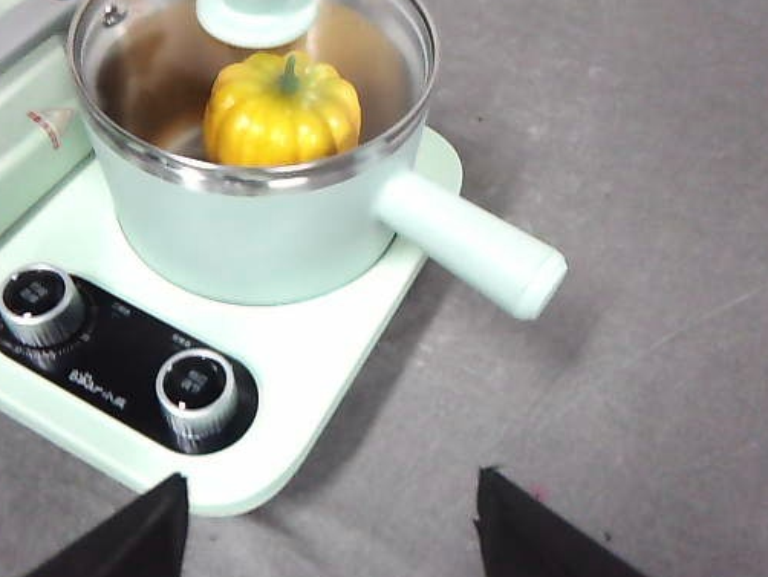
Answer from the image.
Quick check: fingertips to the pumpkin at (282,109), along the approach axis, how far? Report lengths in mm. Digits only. 246
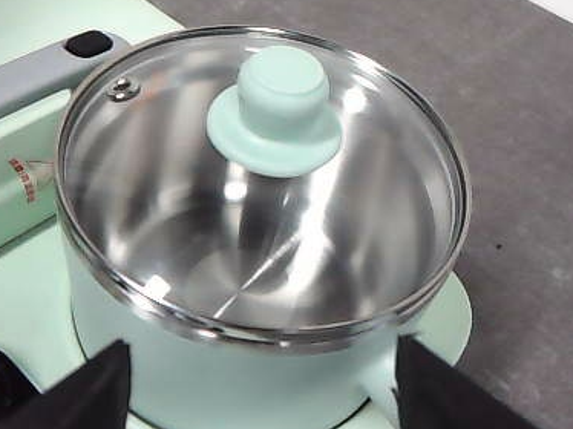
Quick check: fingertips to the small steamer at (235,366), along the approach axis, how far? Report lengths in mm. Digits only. 85
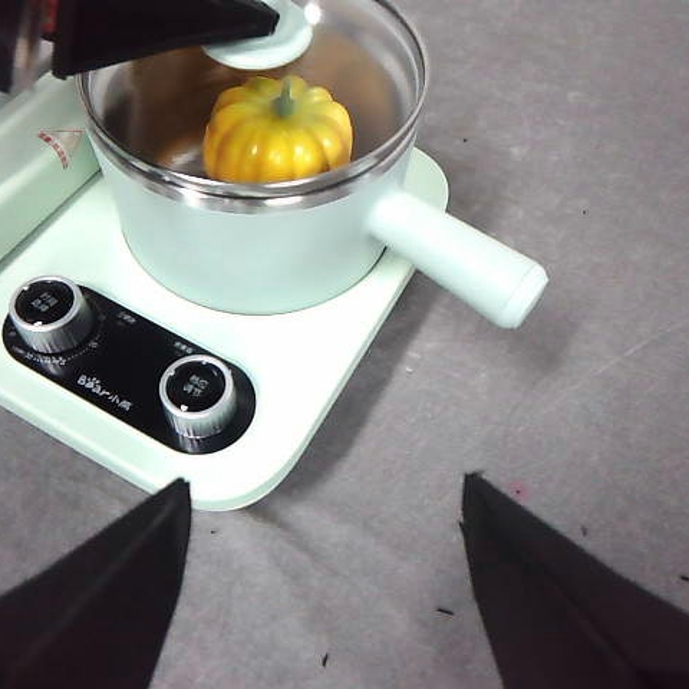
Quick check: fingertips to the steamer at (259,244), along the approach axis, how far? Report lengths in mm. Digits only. 176
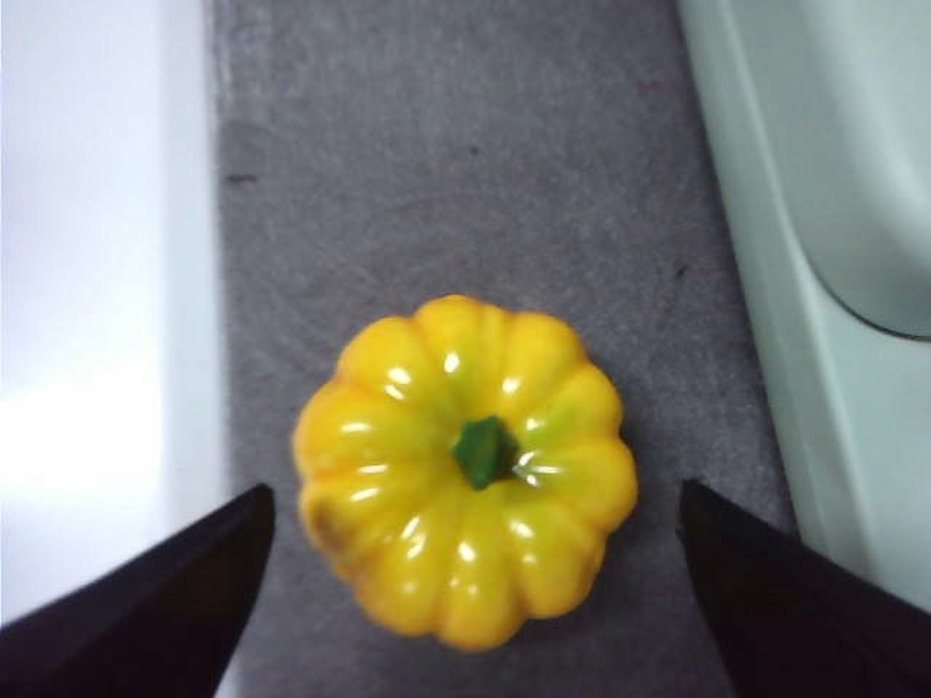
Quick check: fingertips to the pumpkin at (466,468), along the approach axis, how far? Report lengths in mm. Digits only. 16
